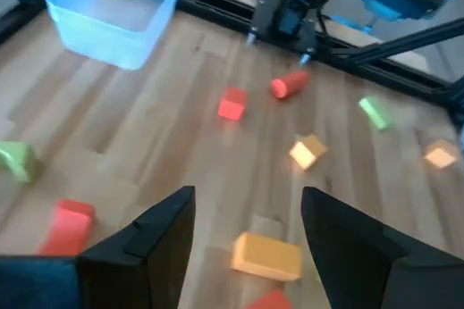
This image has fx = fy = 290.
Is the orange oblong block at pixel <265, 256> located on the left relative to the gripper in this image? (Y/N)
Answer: N
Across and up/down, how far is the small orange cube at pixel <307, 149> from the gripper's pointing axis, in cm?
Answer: right by 9.2 centimeters / down by 6.9 centimeters
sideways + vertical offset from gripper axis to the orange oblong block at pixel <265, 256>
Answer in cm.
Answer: right by 2.6 centimeters / down by 13.4 centimeters
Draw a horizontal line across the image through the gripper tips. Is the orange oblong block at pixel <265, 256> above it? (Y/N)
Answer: N
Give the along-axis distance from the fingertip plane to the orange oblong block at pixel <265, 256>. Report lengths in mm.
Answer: 129 millimeters
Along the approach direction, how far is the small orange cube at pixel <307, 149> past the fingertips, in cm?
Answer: 25.3 centimeters
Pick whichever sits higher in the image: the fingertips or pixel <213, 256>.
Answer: the fingertips
